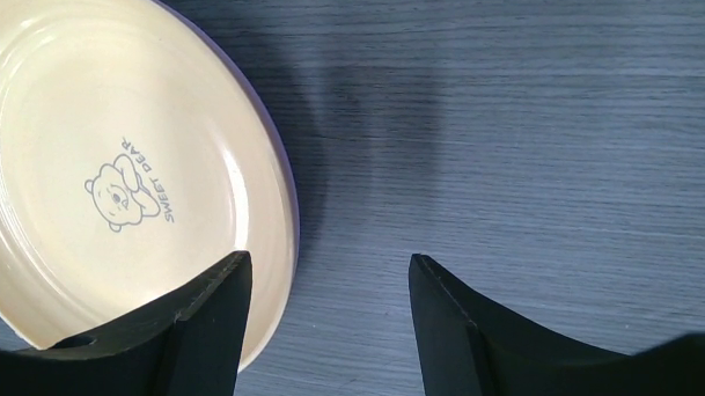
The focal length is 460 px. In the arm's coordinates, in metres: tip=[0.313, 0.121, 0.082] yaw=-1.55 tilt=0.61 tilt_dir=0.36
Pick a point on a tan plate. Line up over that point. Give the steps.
Tan plate: at (127, 163)
Where the gripper would land: (363, 204)
Offset right in the image ≈ -0.112 m
Offset up in the image ≈ 0.017 m
Image right, in the arm's axes = (cos(yaw), sin(yaw)) = (cos(-1.55), sin(-1.55)) = (0.021, -1.000)
Image up, in the arm's axes = (-sin(yaw), cos(yaw)) = (1.000, 0.021)
Move = offset right × image right + offset up × image up = -0.112 × (0.021, -1.000) + 0.017 × (1.000, 0.021) = (0.015, 0.112) m
Target = tip + move = (0.313, 0.121) + (0.015, 0.112) = (0.328, 0.233) m
Length of the move = √(0.015² + 0.112²) = 0.113 m
Lined up before the move (within 0.02 m)? 0.113 ≥ 0.02, so no
